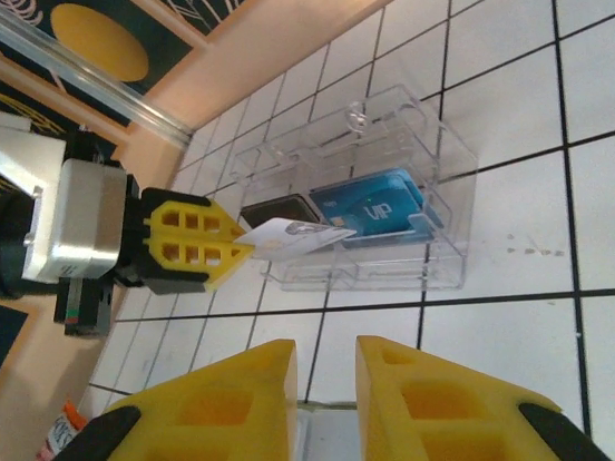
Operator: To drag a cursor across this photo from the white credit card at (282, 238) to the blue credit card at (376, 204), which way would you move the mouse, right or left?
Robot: Right
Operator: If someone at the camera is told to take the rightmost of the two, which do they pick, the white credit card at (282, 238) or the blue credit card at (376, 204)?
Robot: The blue credit card
